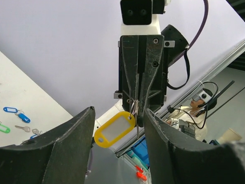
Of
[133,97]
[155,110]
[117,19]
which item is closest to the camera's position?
[133,97]

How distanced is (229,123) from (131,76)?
3707 mm

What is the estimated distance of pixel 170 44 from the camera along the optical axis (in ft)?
0.736

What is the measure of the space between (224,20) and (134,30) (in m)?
0.739

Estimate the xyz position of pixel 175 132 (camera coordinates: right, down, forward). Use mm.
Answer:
(30, 22, 90)

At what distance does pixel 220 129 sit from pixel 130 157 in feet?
9.625

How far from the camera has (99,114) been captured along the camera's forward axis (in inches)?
35.57

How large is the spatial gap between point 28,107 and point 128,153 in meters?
0.656

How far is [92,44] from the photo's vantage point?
811 millimetres

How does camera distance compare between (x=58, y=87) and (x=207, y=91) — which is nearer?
(x=207, y=91)

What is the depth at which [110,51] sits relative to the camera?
2.675ft

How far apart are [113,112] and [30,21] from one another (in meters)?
0.627

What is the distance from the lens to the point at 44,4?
2.539 feet

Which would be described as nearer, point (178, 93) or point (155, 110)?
point (155, 110)

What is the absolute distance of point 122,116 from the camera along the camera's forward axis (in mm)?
164

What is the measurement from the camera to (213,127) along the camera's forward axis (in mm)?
3393

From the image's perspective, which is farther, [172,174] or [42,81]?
[42,81]

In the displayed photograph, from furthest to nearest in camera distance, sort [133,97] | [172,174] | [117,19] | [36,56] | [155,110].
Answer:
1. [36,56]
2. [117,19]
3. [155,110]
4. [133,97]
5. [172,174]

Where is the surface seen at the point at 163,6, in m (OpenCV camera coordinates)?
(0.054, -0.113, 0.215)

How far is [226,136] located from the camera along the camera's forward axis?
2772 millimetres

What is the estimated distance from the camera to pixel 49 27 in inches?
31.46

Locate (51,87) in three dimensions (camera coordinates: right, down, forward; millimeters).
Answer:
(-383, -23, 877)

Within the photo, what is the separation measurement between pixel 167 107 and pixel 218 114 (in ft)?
10.825
